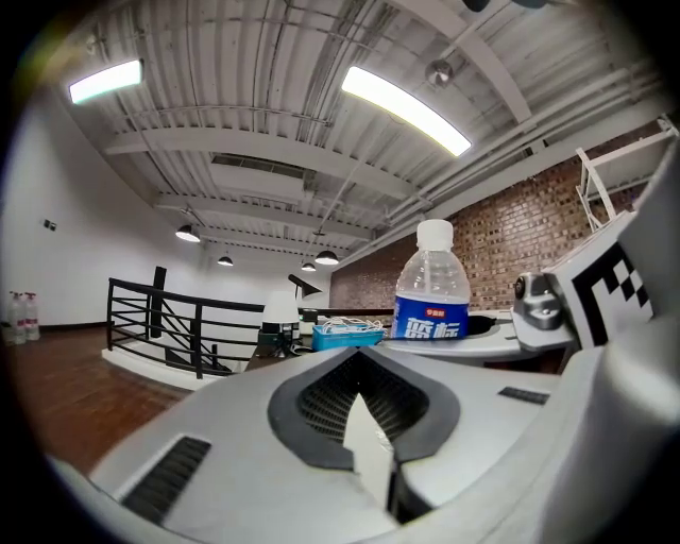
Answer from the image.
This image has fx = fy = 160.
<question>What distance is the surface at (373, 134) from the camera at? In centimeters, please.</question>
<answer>around 149.6 centimeters</answer>
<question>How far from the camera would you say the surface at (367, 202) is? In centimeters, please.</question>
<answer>around 280.1 centimeters</answer>
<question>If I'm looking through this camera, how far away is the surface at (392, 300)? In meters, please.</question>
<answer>around 2.953 meters</answer>
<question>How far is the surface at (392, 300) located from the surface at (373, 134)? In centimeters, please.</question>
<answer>around 263.1 centimeters</answer>
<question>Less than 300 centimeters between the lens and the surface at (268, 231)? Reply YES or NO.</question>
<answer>NO</answer>
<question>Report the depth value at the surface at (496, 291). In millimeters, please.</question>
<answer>around 1384 millimeters</answer>
